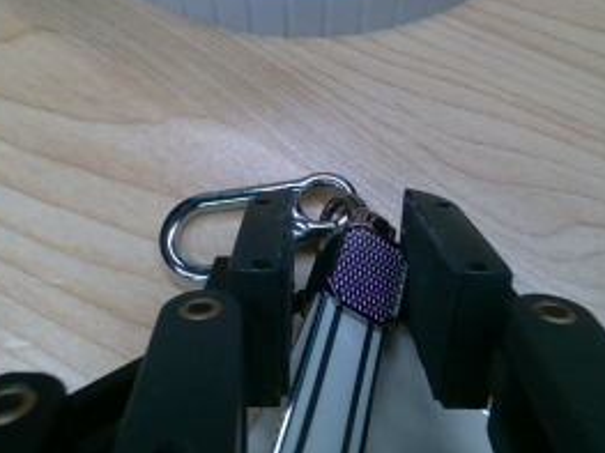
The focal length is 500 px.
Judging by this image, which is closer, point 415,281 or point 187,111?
point 415,281

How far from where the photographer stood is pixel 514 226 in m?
0.12

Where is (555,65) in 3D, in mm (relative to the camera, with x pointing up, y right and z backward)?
(45, 71, -138)

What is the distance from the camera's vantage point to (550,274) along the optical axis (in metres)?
0.12

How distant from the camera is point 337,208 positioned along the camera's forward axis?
0.332 feet

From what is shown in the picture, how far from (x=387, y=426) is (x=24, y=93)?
0.12 m

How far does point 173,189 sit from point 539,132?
3.77 inches

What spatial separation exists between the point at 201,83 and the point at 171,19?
0.03 metres

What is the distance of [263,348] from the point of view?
74 millimetres

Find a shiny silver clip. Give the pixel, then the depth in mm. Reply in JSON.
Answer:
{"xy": [217, 217], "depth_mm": 122}

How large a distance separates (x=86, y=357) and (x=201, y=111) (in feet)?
0.22

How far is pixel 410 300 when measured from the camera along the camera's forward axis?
89 millimetres

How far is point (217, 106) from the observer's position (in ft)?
0.44

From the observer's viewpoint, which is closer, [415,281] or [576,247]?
[415,281]

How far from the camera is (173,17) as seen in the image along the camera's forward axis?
144 mm

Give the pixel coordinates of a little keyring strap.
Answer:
[369, 274]

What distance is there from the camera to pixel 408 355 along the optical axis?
0.358 ft

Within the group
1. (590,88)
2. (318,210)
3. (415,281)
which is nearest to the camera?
(415,281)

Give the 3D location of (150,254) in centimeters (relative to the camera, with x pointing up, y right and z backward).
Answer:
(-0.6, -3.6, -11.8)
